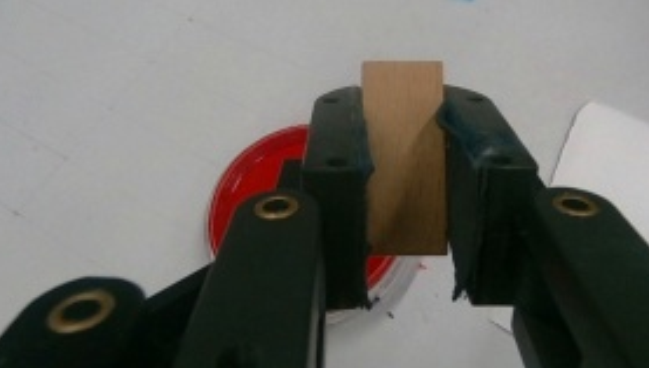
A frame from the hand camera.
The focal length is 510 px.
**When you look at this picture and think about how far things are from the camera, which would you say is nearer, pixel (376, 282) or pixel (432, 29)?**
pixel (376, 282)

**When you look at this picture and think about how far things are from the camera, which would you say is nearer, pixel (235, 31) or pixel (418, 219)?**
pixel (418, 219)

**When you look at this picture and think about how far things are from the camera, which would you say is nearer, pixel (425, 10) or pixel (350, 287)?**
pixel (350, 287)

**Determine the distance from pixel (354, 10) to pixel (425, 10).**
35 millimeters

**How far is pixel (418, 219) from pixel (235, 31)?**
186 millimeters

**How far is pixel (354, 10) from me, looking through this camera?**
251 millimeters

